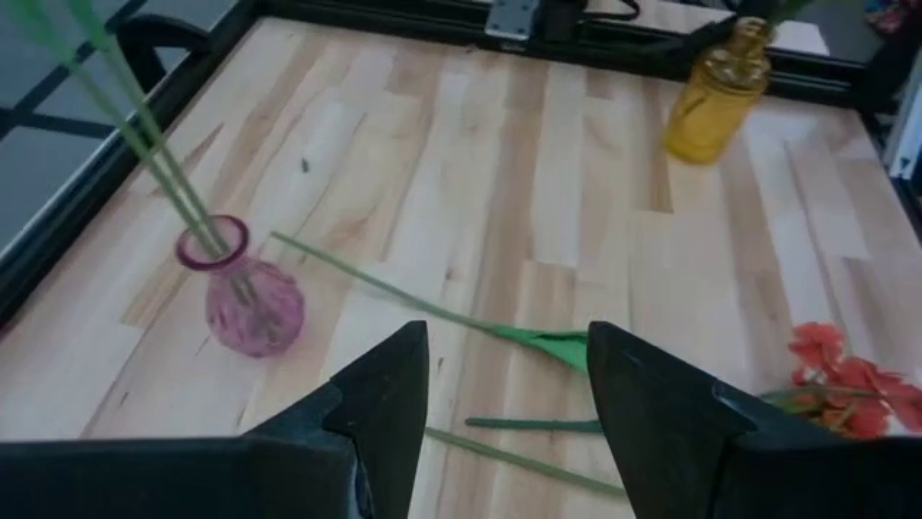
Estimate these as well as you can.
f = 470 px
### In standard image pixel coordinates, would the check x(the pink vase seen at [247, 294]) < x(the yellow vase seen at [716, 94]) pass? Answer in JSON.
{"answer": "yes"}

### Which way should the camera turn, right or left, for the pink vase seen at [247, 294] to leave the frame before whatever is at the centre of the current view does? Answer in JSON.
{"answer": "right"}

### Compared with the pink vase seen at [247, 294], does the yellow vase seen at [716, 94] have more room between it and the photo's bottom edge? Answer in JSON.
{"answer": "yes"}

